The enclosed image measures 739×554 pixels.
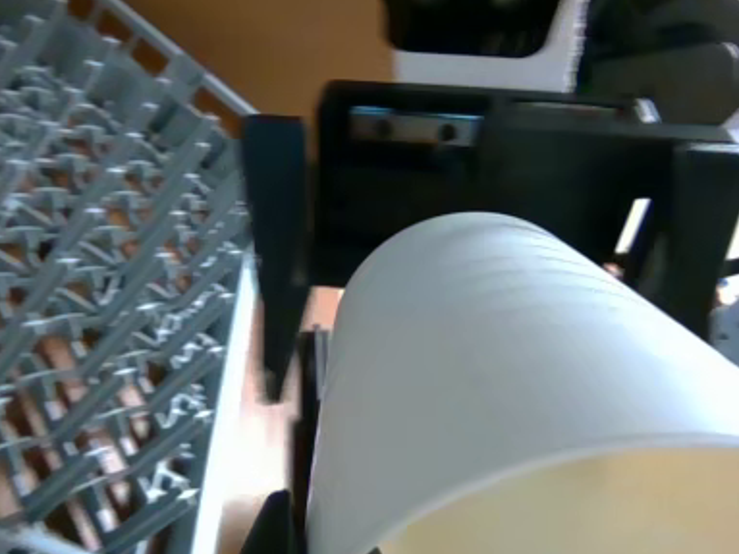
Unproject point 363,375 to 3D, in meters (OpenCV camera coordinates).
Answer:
(-0.001, 0.016, 0.099)

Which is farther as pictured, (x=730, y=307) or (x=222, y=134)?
(x=222, y=134)

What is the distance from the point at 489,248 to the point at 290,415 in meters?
0.46

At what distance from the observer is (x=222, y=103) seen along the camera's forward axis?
0.63m

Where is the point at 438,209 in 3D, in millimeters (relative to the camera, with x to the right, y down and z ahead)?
(22, -21, 205)

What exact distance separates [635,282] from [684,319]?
0.79 inches

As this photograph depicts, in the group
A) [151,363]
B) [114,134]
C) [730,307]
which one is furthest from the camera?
[114,134]

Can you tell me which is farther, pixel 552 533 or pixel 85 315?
pixel 85 315

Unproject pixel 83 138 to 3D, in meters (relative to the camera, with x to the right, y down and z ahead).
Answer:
(-0.257, -0.125, 0.546)

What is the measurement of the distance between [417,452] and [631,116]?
14.9 centimetres

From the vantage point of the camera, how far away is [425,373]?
0.09m

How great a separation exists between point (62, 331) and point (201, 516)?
158mm

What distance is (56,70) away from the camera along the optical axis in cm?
56.7

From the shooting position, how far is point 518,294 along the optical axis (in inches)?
3.90

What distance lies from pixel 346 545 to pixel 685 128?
160mm

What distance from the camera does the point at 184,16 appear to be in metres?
0.69

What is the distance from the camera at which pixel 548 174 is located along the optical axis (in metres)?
0.19

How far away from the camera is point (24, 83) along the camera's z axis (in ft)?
1.75

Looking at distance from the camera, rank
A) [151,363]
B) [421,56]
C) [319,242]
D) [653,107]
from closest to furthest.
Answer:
1. [421,56]
2. [319,242]
3. [653,107]
4. [151,363]

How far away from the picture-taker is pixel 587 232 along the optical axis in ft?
0.64

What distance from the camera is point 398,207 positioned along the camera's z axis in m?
0.21

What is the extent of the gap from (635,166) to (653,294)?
0.119 feet

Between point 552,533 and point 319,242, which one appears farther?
point 319,242
